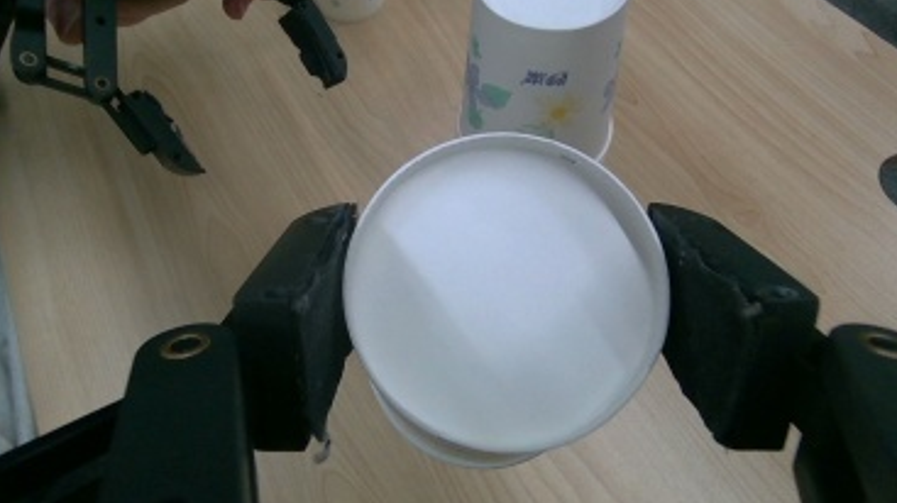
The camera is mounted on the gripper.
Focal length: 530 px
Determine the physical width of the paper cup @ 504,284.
roughly 5.1 centimetres
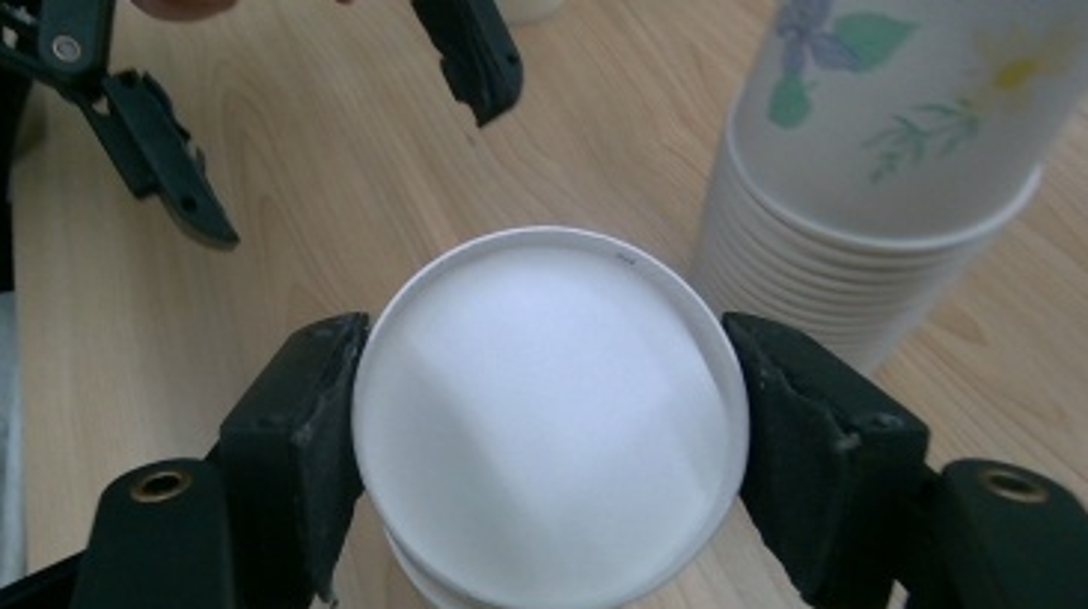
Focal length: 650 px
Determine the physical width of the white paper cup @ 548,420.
roughly 5.1 centimetres
